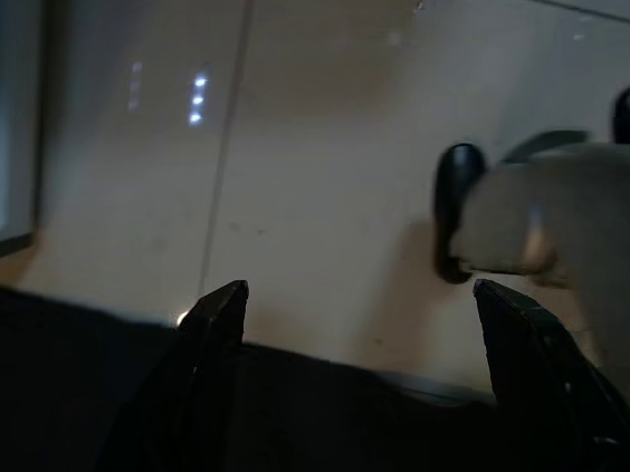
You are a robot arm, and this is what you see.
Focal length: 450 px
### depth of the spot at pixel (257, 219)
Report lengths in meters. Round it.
0.64

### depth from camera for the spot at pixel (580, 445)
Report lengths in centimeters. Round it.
7

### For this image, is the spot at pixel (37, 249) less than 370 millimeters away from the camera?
No.

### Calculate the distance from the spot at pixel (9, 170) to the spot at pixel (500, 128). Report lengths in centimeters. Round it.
64

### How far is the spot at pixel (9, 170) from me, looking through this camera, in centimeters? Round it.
57

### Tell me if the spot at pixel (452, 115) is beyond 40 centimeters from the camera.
Yes.

